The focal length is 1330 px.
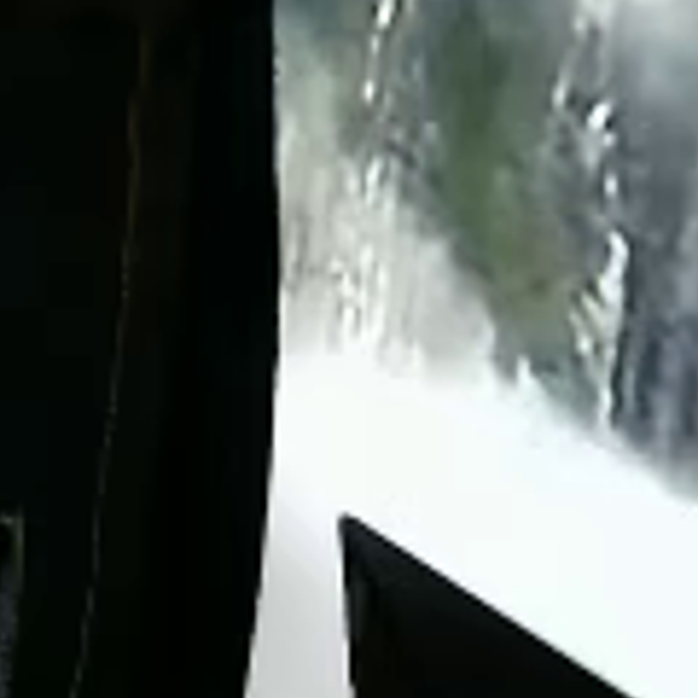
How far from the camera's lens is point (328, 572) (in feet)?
0.645

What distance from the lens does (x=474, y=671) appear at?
0.126 m

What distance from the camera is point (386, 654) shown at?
0.144 metres

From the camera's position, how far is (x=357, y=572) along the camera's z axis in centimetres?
15.4

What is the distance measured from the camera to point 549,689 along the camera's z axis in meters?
0.123

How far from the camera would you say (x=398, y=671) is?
139 millimetres
